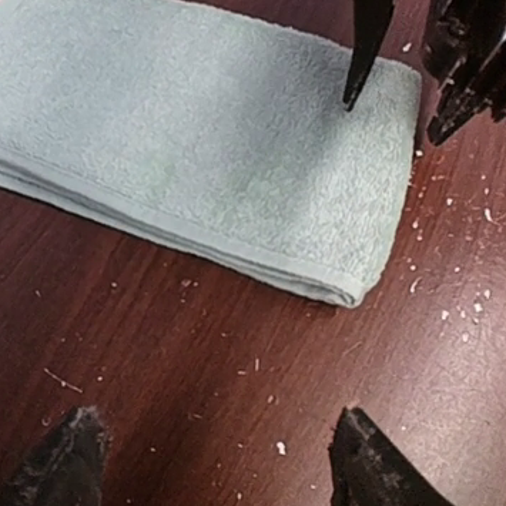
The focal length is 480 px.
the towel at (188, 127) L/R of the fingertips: Left.
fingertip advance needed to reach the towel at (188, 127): 143 millimeters.
